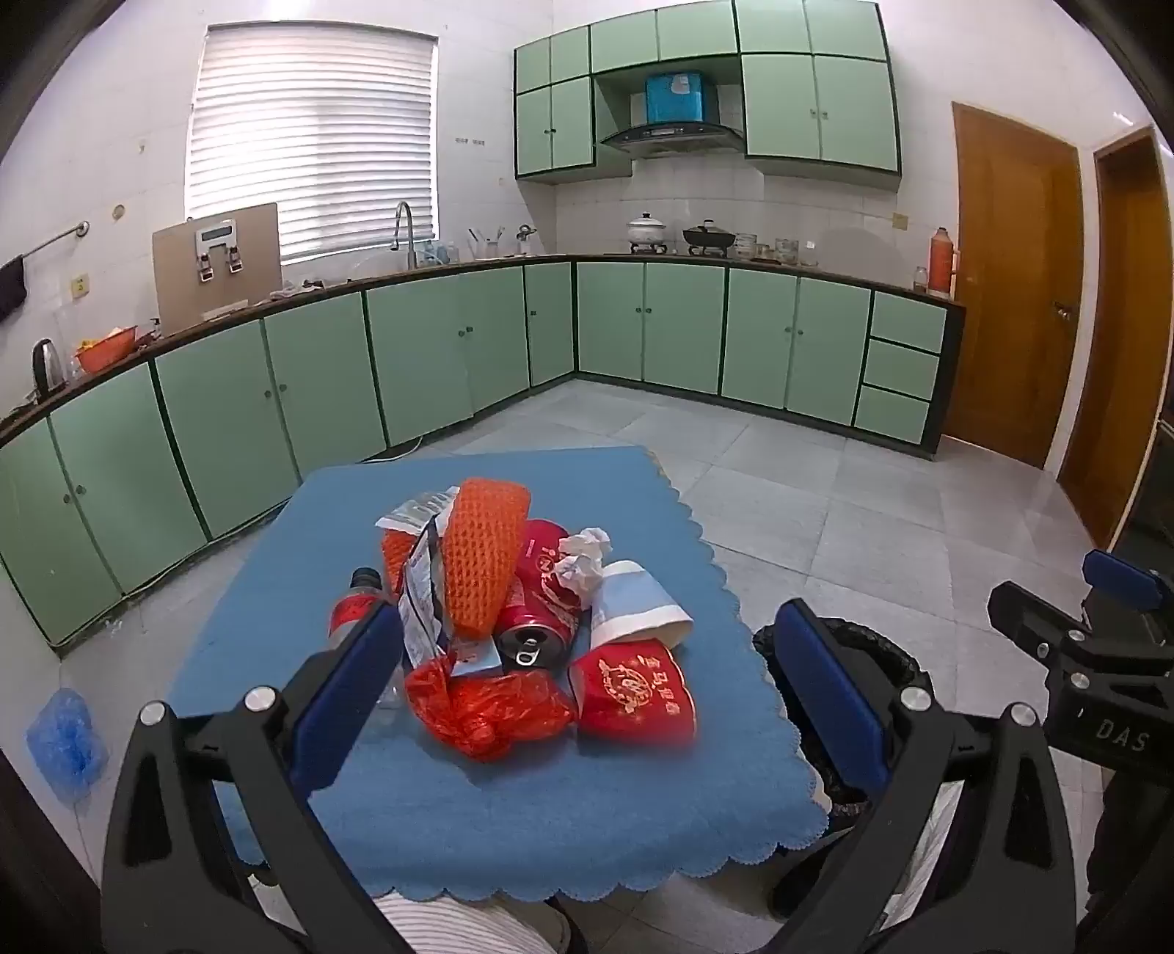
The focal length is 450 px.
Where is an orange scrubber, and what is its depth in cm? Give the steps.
Pixel: (483, 538)
Opposite edges: (441, 549), (515, 566)
Apparent span = √((515 − 441)² + (566 − 549)²) = 76 px
Real span ≈ 5.9 cm
Depth = focal length × real span ÷ apparent span = 450 × 5.9 ÷ 76 = 34.9 cm
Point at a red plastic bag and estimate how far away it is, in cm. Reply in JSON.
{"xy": [478, 717], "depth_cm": 24.6}
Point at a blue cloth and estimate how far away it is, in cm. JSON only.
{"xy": [585, 816], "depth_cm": 22.7}
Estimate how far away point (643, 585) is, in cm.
36.5
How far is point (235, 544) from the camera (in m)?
1.28
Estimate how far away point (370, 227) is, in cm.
185.3
